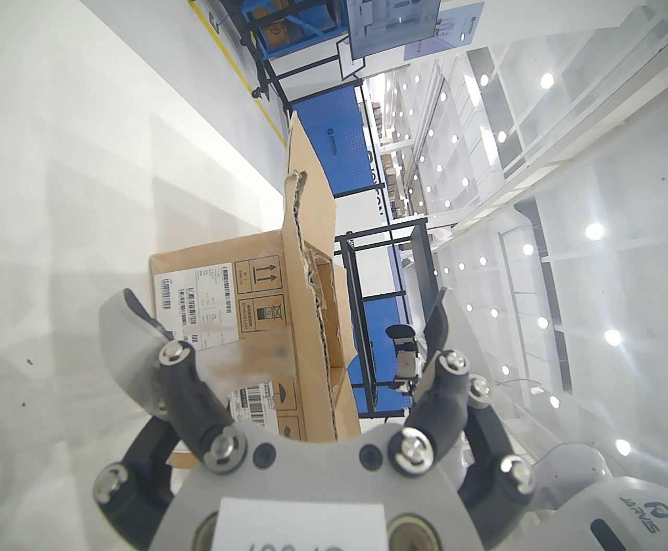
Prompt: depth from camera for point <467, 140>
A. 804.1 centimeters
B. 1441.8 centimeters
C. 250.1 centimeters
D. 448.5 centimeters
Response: D.

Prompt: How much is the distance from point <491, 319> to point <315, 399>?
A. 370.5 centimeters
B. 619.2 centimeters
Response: B.

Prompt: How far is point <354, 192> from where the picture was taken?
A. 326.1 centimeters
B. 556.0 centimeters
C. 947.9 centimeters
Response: A.

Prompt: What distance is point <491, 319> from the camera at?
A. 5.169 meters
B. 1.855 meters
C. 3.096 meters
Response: A.

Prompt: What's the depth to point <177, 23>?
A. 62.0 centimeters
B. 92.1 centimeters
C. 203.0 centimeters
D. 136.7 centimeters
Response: D.

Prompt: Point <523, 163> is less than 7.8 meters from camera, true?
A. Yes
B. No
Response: A.

